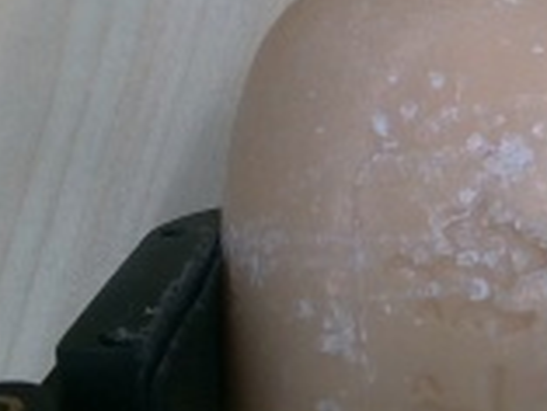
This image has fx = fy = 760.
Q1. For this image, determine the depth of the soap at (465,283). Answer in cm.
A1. 6.9 centimeters.

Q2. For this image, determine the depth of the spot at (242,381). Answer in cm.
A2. 8.2 centimeters.

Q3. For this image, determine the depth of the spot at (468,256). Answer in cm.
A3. 6.9 centimeters.

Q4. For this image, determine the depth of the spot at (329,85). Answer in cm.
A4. 7.7 centimeters.

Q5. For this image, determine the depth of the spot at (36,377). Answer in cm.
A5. 13.7 centimeters.

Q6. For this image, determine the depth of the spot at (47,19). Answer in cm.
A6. 13.9 centimeters.

